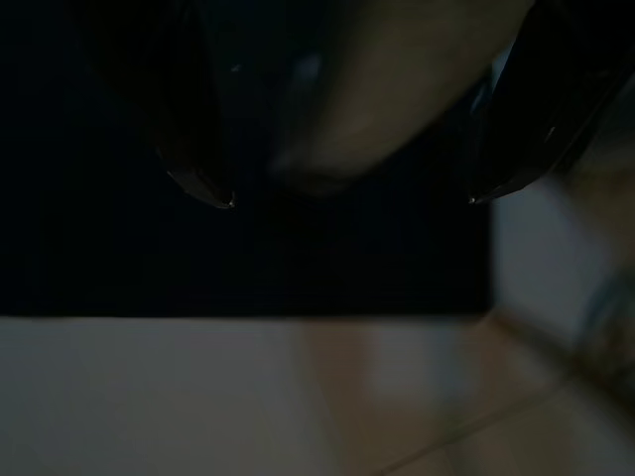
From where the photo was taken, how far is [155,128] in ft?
0.241

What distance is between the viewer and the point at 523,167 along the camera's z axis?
8.7cm

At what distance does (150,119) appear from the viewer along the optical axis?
7.2 cm

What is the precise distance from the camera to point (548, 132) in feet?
0.254
